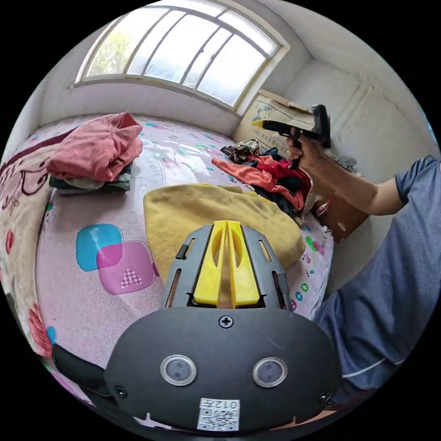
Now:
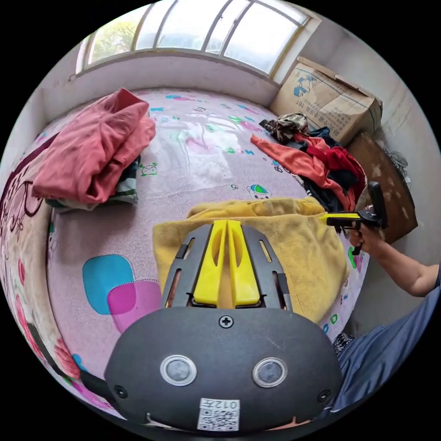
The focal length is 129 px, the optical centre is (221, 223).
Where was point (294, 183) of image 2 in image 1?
[247, 190]
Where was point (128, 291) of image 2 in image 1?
[116, 249]
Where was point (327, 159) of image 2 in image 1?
[274, 171]
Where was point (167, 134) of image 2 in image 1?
[147, 153]
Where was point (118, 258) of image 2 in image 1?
[110, 226]
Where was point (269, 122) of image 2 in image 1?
[227, 148]
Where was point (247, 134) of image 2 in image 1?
[210, 157]
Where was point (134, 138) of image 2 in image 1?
[131, 148]
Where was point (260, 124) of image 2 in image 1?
[221, 150]
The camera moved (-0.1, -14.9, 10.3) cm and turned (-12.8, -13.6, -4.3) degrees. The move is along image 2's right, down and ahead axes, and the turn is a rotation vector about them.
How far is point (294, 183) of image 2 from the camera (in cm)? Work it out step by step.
Same point in image 1: (247, 190)
Lens distortion: too large to triangulate
Estimated depth ≈ 54.1 cm
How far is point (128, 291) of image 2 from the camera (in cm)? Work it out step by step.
Same point in image 1: (116, 249)
Lens distortion: too large to triangulate
Estimated depth ≈ 19.3 cm
